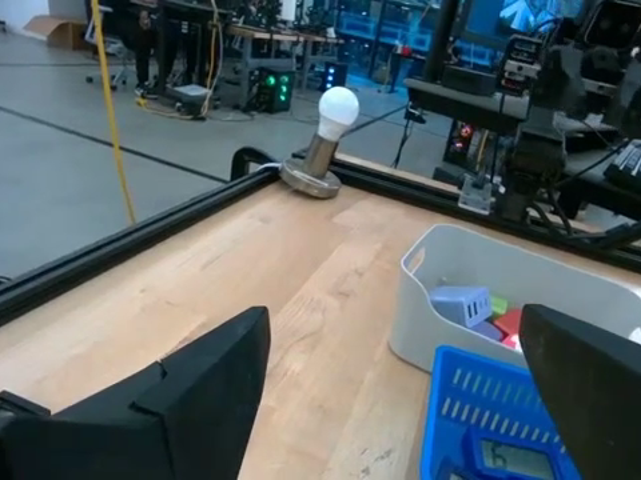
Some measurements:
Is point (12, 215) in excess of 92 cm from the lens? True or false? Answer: true
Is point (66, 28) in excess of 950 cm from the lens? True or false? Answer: false
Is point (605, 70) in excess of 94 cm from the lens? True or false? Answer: false
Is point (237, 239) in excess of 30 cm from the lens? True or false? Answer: true
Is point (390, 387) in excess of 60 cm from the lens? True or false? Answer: false
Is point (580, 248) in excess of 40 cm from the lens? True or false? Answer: true
